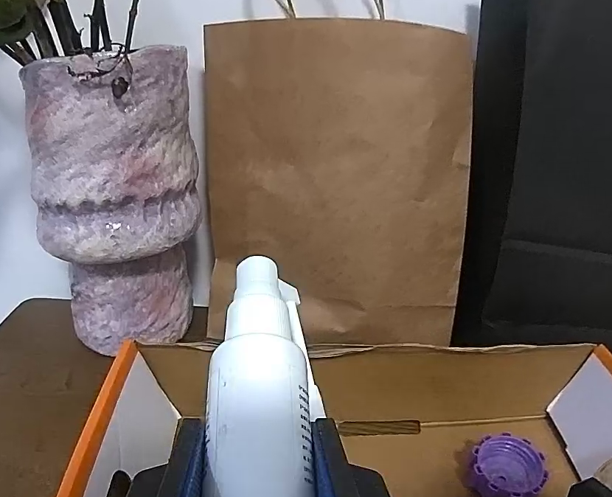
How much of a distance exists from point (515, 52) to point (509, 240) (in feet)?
0.423

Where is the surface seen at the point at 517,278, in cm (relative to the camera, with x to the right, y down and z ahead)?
(15.2, 1.7, 30.0)

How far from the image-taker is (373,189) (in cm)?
32.6

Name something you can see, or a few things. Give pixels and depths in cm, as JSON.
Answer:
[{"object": "purple cap", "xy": [505, 471], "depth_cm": 22.9}, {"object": "open cardboard box", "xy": [408, 353], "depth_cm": 26.6}, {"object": "black paper bag", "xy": [607, 177], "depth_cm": 27.2}, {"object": "white spray bottle", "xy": [256, 433], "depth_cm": 9.8}, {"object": "brown paper bag", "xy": [333, 177], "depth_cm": 32.8}]

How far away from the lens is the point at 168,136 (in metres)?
0.291

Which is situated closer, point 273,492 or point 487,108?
point 273,492

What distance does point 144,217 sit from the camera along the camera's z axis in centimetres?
29.1

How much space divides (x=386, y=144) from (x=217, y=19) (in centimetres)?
17.3

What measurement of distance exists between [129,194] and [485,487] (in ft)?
0.935

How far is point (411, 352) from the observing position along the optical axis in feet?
0.869

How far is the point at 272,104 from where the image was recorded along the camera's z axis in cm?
32.2

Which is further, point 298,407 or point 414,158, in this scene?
point 414,158

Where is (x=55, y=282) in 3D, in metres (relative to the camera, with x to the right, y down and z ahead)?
(-0.265, 0.030, 0.432)

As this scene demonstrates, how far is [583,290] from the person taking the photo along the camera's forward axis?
302 millimetres

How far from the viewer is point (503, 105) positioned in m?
0.285

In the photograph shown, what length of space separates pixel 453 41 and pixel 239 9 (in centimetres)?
17.0

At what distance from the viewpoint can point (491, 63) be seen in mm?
297
